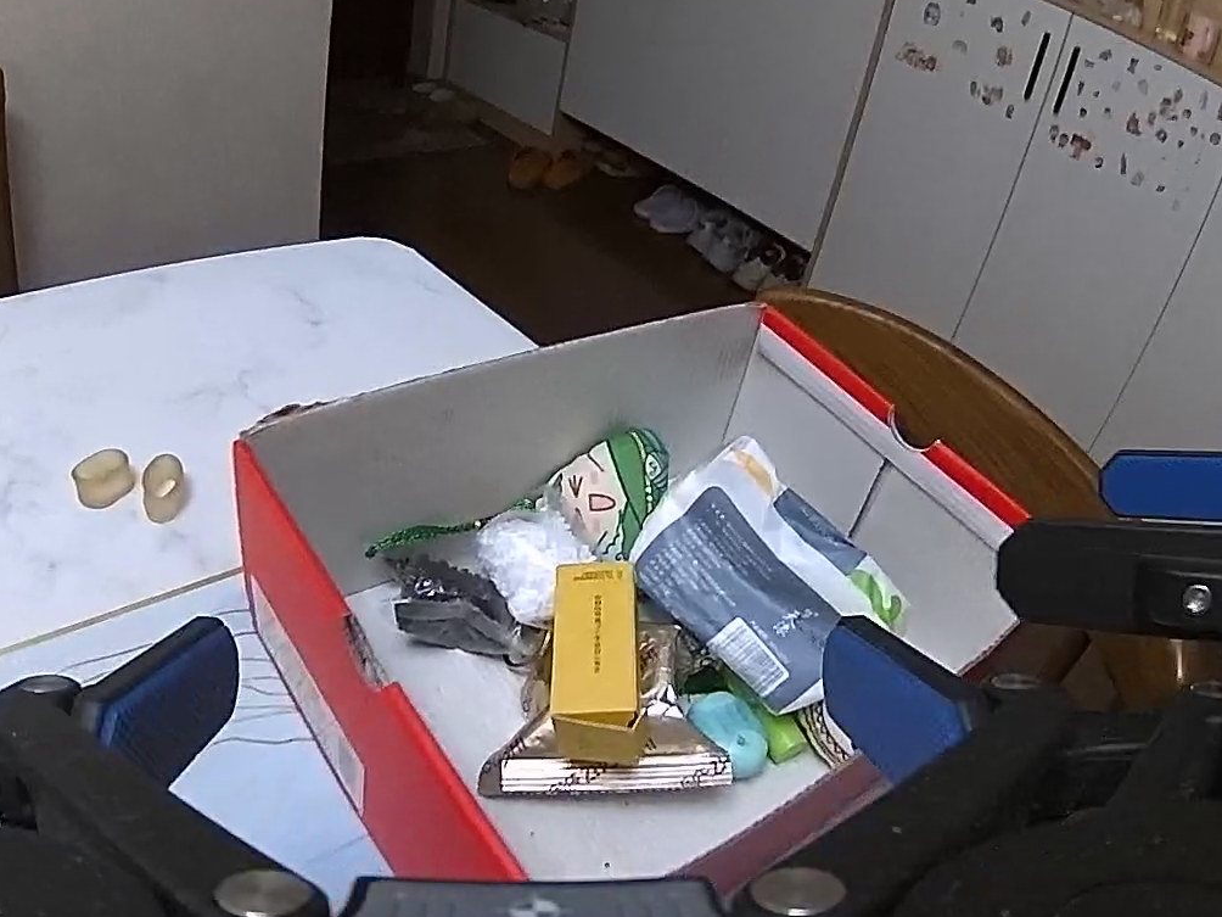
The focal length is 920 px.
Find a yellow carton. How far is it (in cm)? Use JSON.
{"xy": [592, 687], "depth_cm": 31.0}
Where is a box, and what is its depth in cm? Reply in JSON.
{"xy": [403, 720], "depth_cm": 24.1}
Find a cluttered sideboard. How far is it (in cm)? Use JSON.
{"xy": [1099, 16], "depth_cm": 143.6}
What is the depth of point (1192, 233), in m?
1.387
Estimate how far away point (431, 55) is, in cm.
307.9
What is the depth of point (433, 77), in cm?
311.4
